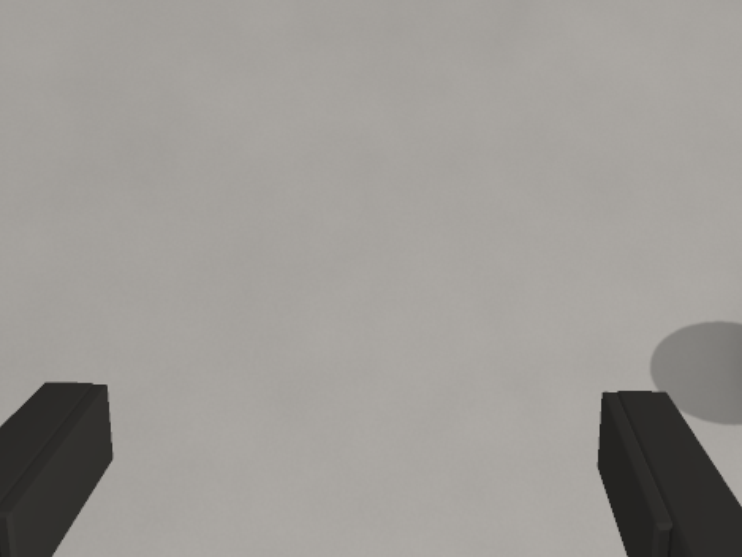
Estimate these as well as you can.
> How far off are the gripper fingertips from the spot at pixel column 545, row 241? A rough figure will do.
120 mm.
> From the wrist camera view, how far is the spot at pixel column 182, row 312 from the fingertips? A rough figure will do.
102 mm.
